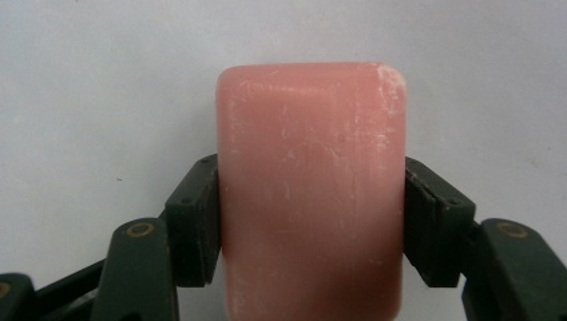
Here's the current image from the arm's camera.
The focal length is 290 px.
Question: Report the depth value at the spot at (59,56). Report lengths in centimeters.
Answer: about 10.3 cm

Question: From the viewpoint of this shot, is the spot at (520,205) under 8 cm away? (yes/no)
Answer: no

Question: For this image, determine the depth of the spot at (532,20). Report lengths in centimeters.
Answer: about 10.1 cm

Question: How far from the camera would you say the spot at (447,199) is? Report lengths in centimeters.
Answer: about 6.8 cm

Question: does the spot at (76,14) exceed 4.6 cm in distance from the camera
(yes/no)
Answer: yes

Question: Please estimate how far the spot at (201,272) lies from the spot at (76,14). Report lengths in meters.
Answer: about 0.100 m

